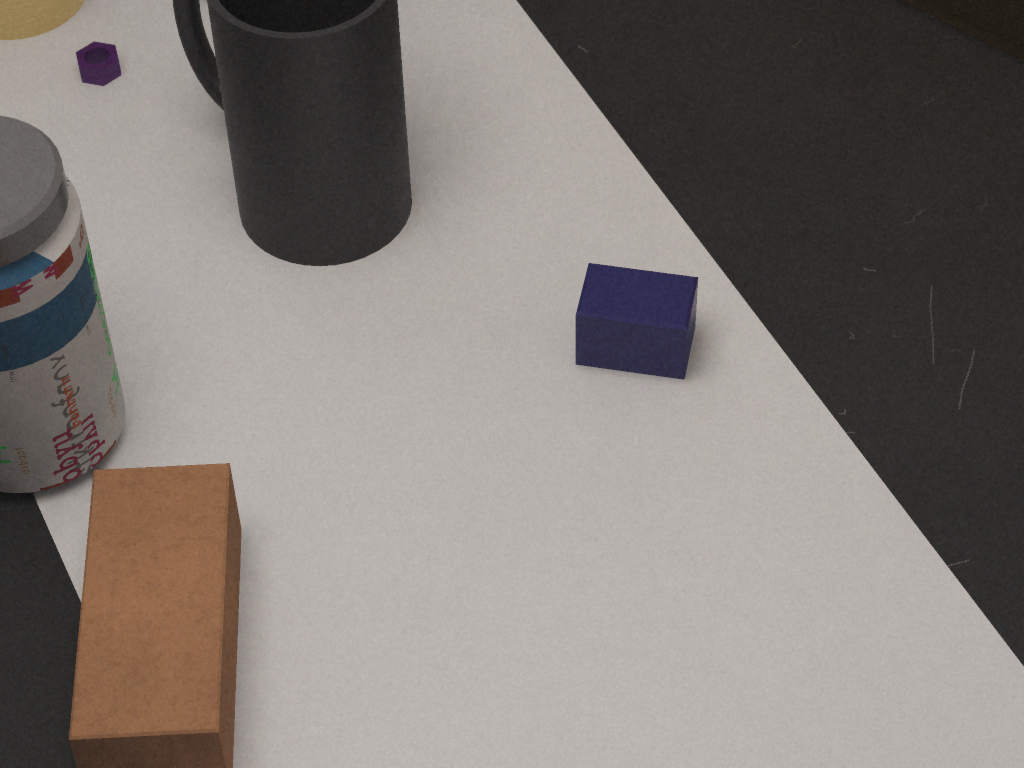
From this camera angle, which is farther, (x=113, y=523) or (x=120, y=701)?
(x=113, y=523)

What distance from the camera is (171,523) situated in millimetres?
726

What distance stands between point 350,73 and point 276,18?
66mm

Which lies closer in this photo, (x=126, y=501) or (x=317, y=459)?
(x=126, y=501)

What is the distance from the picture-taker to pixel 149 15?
0.95 m

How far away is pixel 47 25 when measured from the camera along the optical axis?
93.7 cm

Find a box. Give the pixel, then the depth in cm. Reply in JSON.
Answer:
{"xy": [158, 620], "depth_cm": 70.1}

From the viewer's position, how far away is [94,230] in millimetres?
864

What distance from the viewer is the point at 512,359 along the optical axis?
818 millimetres

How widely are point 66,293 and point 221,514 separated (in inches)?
3.35

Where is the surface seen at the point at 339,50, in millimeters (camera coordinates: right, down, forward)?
(-58, -113, 776)

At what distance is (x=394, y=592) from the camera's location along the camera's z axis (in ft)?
2.47

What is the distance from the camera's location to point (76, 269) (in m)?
0.72

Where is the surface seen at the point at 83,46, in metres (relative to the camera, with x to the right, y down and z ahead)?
(-0.174, -0.137, 0.934)

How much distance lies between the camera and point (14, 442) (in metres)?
0.76

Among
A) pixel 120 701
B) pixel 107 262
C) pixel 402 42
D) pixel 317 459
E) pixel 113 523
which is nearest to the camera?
pixel 120 701

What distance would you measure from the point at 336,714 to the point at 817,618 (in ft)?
0.52

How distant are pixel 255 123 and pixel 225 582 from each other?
0.18m
